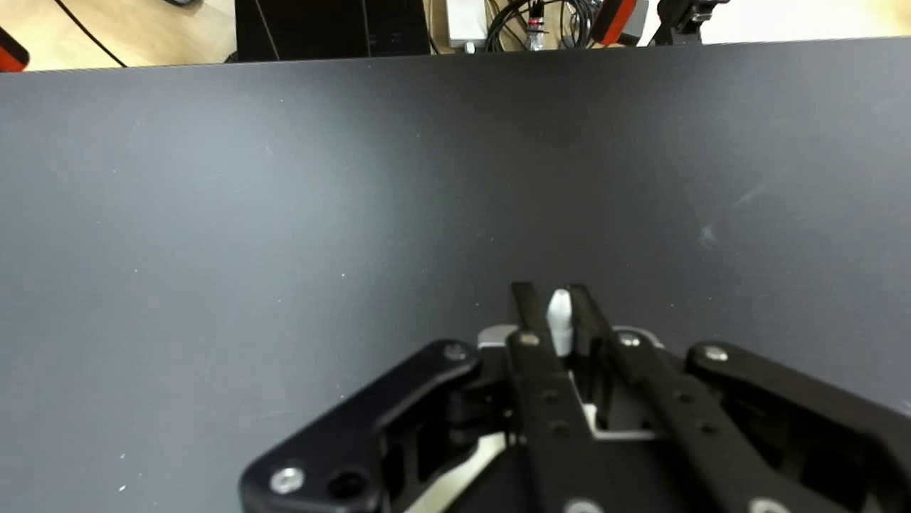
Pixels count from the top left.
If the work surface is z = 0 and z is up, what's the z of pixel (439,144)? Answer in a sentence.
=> It's 0.000 m up.
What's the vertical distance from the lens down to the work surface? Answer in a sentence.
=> It's 0.254 m up.
